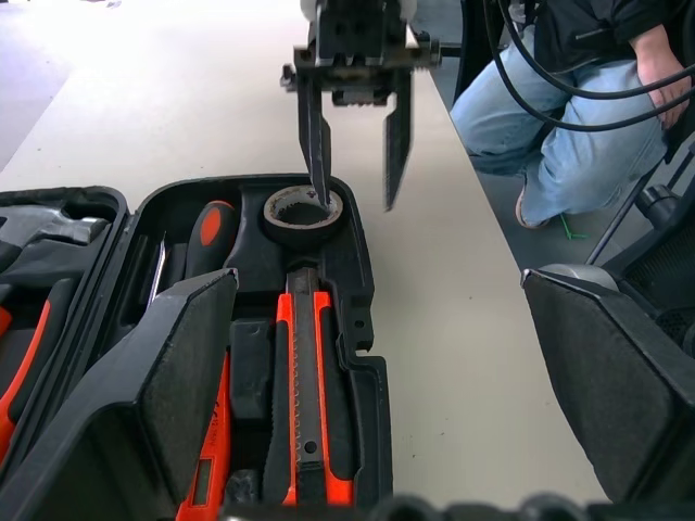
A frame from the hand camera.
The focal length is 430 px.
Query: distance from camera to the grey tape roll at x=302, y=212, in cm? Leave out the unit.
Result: 28.0
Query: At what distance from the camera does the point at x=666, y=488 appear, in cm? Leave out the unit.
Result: 6.1
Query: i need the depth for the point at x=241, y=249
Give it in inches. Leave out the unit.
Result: 9.9
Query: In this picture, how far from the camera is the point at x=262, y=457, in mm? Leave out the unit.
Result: 188
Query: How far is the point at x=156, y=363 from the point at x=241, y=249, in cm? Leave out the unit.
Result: 19.2
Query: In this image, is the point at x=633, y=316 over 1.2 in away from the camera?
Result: yes
